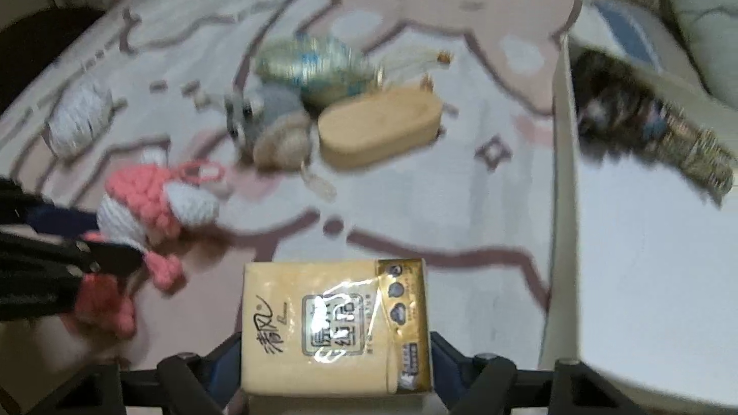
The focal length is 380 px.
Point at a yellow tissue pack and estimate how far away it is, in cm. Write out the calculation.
Pixel: (327, 329)
Edge pixels: (242, 331), (427, 326)
Size in the image = sqrt((427 - 242)^2 + (331 - 326)^2) = 185 px
Actual size ≈ 6.3 cm
Depth = focal length * actual size / size in the image = 380 * 6.3 / 185 = 12.9 cm
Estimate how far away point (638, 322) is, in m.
0.173
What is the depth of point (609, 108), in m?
0.205
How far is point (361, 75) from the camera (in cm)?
25.0
